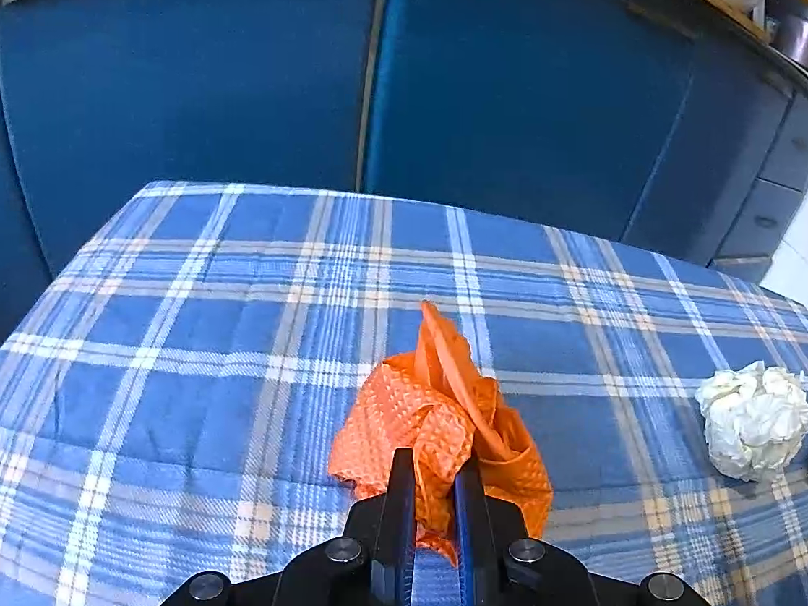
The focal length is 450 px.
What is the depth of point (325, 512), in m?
0.139
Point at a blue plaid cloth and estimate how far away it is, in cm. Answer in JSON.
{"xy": [146, 434], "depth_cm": 14.3}
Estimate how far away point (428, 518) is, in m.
0.108
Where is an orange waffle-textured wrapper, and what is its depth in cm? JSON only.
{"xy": [427, 399], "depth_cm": 11.9}
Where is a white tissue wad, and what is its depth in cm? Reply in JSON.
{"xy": [757, 412], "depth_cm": 14.4}
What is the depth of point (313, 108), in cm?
37.8
